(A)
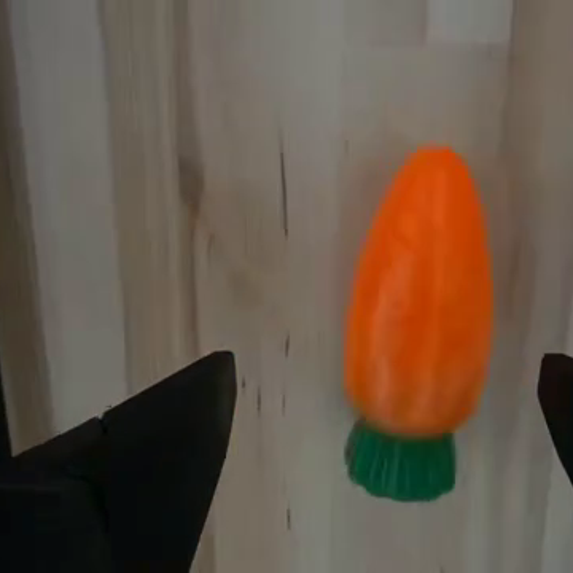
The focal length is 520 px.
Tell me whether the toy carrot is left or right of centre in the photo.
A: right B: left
A

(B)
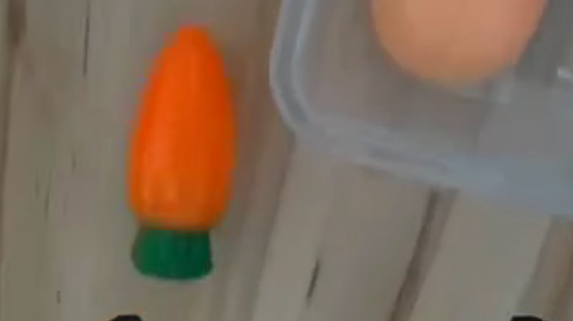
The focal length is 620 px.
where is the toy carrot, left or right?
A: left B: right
A

